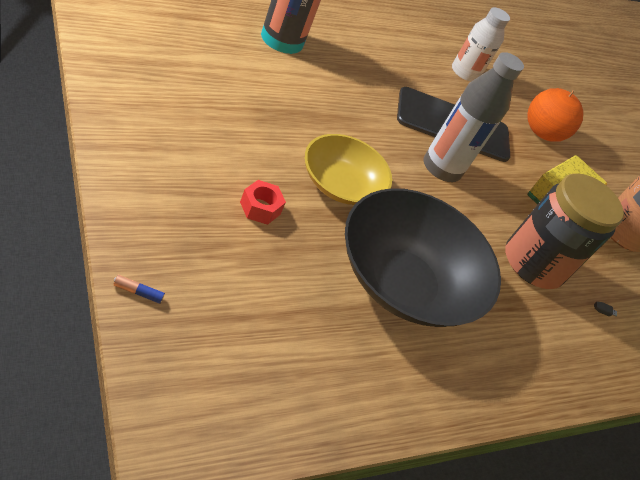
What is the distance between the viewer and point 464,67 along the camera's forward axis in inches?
39.77

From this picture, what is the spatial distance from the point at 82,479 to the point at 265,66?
718 mm

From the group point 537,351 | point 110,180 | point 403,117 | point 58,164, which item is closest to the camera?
point 110,180

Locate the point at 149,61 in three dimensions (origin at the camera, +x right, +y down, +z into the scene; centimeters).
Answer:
(-19.9, -20.9, 81.9)

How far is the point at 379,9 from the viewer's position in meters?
1.067

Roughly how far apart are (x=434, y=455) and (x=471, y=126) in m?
0.371

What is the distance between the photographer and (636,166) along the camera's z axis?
1027 millimetres

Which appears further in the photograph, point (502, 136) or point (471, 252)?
point (502, 136)

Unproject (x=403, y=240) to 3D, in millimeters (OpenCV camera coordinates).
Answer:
(91, 1, 762)

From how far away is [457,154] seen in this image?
827 mm

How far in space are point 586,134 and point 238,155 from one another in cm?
55.6

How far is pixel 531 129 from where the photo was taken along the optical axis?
0.984m

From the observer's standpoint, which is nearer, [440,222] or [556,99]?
[440,222]

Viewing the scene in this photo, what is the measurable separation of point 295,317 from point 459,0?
2.432 feet

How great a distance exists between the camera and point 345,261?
0.725m

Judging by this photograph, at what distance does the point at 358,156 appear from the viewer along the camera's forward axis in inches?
32.07

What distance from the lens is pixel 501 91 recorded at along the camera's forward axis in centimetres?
76.7

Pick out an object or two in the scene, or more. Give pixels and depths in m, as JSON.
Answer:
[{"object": "bottle", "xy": [481, 45], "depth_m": 0.979}]
